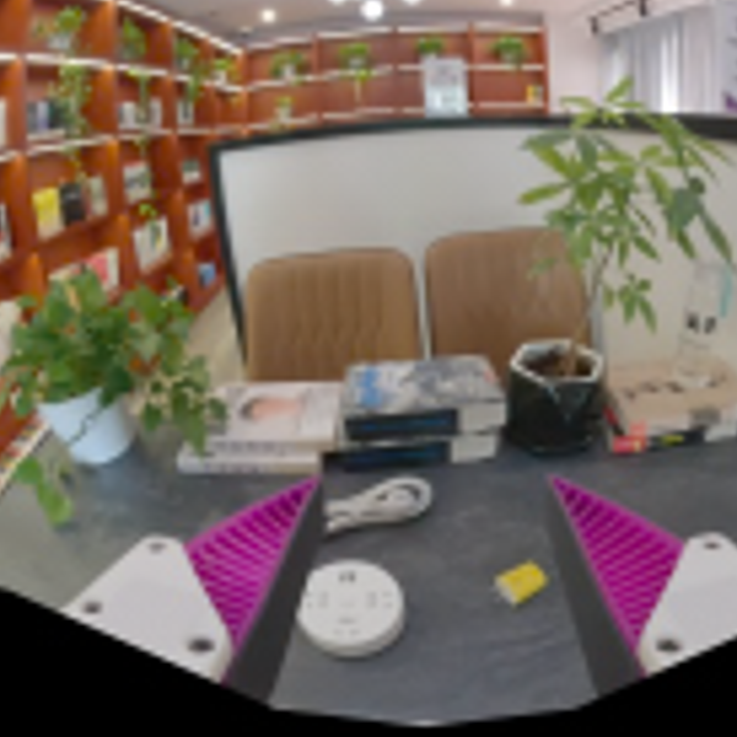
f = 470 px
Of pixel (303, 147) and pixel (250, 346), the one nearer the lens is pixel (250, 346).
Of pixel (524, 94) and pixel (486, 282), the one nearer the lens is pixel (486, 282).
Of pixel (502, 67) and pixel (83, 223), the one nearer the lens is pixel (83, 223).
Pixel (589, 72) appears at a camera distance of 3.71 m.
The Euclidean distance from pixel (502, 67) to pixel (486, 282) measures 4.15 m.
